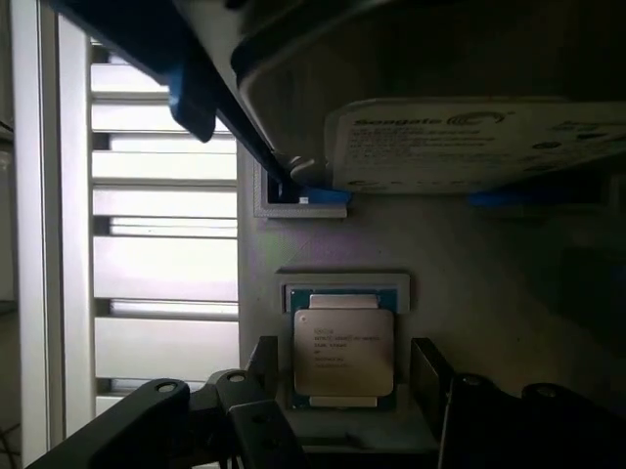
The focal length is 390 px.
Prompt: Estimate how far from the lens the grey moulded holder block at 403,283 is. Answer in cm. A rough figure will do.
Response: Roughly 16 centimetres from the viewpoint.

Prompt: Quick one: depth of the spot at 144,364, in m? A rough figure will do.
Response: 0.19 metres, roughly.

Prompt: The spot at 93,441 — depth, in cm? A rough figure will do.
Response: That's 7 centimetres.

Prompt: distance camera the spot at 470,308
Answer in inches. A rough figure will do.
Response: Close to 7 inches.

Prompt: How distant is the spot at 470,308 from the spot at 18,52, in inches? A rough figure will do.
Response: It comes to 9 inches.

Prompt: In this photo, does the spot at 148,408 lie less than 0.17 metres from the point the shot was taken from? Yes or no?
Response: Yes.

